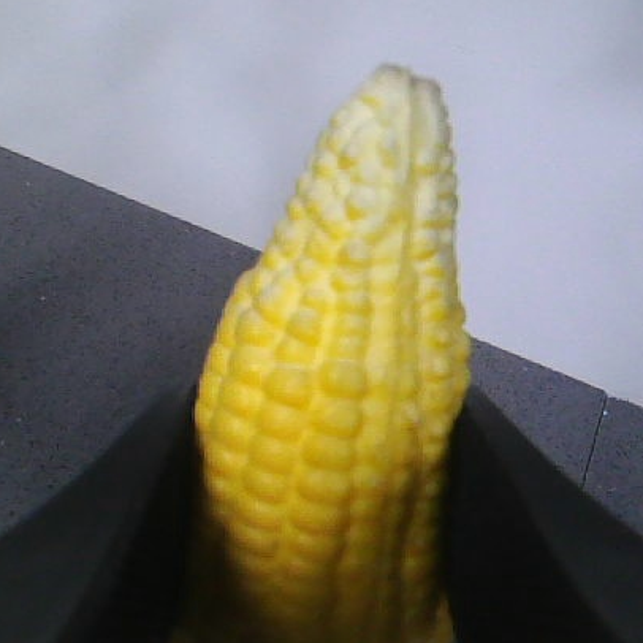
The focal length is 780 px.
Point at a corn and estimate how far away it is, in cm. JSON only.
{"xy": [333, 385], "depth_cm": 9.1}
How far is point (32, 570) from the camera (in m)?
0.069
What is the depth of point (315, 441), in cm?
9.1
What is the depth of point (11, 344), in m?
0.634
